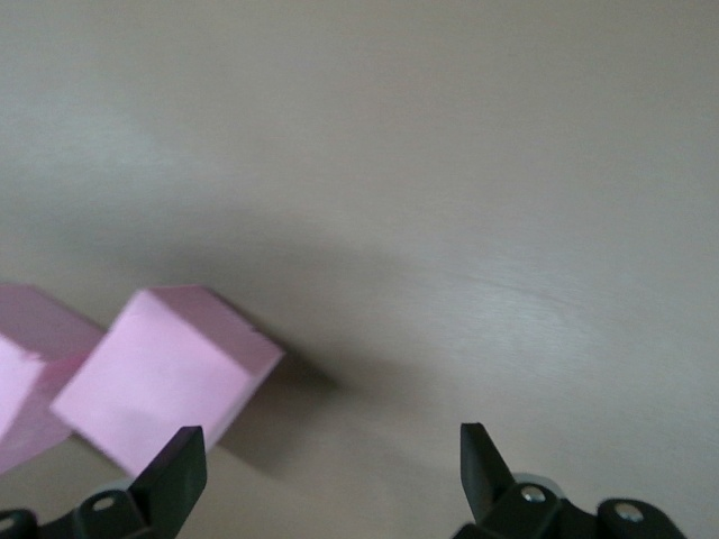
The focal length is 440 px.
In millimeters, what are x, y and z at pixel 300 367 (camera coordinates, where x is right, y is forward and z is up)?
(-33, 233, -52)

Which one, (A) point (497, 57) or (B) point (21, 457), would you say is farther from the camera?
(A) point (497, 57)

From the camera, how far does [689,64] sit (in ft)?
0.763

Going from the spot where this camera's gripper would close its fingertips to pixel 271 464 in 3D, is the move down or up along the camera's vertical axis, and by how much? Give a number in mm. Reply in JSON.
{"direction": "down", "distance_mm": 44}

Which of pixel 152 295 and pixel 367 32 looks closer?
pixel 152 295

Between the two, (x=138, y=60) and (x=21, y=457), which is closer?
(x=21, y=457)

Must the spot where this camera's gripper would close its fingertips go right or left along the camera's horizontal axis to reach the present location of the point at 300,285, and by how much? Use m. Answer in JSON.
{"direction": "left", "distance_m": 0.022}

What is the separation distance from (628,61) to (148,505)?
0.292 metres

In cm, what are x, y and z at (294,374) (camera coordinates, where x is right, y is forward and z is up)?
(-3.6, 23.3, -5.5)

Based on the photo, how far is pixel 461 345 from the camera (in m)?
0.231

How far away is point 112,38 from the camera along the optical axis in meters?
0.241

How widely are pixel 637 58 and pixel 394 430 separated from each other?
240mm

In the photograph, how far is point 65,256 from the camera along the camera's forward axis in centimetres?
23.8

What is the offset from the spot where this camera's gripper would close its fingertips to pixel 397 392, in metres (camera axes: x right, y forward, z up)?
(0.029, 0.067, -0.005)

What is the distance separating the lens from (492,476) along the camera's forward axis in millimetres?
115

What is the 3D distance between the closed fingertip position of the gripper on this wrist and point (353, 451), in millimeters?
76

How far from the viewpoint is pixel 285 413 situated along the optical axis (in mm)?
232

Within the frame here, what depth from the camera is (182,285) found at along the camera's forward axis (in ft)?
0.709

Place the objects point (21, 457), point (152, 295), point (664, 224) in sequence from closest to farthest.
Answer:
point (152, 295) < point (21, 457) < point (664, 224)

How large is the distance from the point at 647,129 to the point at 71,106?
1.040 feet

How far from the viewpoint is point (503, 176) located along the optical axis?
9.19 inches

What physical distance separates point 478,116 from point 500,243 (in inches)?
2.75

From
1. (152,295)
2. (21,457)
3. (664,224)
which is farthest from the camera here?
(664,224)

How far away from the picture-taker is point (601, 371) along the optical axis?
0.229 meters

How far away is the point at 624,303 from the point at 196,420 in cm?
21.8

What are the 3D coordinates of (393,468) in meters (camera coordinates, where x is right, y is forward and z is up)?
(0.017, 0.230, -0.105)

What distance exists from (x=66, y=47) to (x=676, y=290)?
0.360 meters
